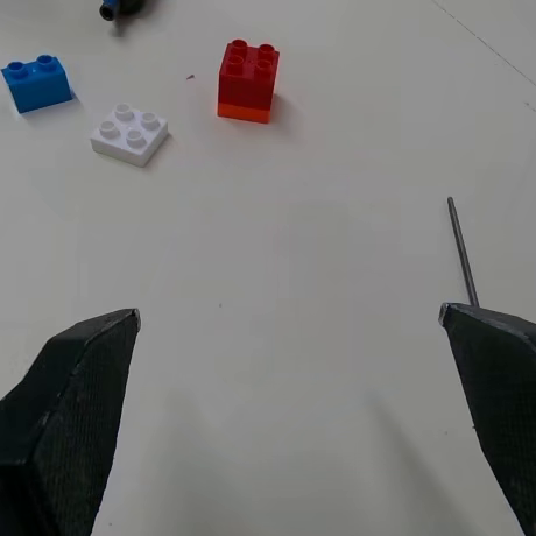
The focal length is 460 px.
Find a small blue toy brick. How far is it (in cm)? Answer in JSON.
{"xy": [37, 84], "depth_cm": 25.8}
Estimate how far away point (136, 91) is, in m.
0.287
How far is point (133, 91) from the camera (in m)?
0.287
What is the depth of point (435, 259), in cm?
23.1
